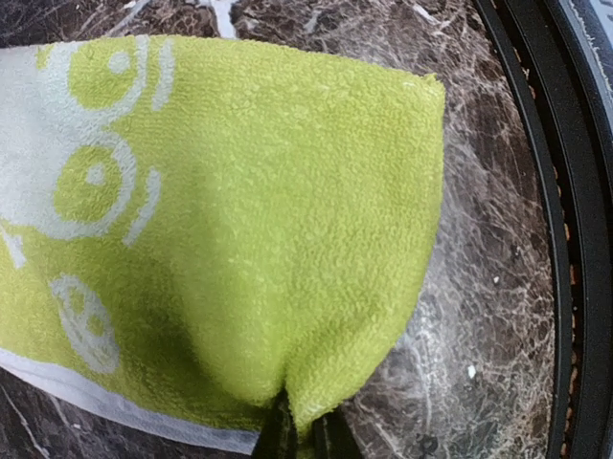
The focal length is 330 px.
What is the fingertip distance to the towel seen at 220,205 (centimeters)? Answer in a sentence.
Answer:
Right now, the towel seen at 220,205 is 7 cm from the gripper tips.
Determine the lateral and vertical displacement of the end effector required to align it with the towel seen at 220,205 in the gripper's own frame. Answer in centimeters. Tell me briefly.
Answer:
Go 2 cm to the left and 6 cm up.
